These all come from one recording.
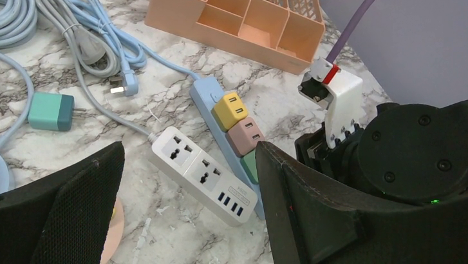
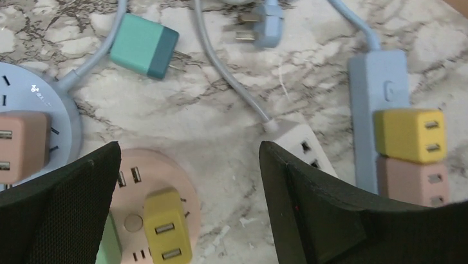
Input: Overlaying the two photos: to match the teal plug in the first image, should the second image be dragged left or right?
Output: left
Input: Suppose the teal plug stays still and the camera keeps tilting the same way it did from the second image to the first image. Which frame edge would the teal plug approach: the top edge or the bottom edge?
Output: the bottom edge
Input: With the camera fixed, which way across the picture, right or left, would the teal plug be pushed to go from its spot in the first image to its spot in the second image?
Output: right
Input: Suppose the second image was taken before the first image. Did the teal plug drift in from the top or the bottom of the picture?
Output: the top
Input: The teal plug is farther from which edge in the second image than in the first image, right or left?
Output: left
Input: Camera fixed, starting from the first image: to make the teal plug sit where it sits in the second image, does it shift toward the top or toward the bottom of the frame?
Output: toward the top
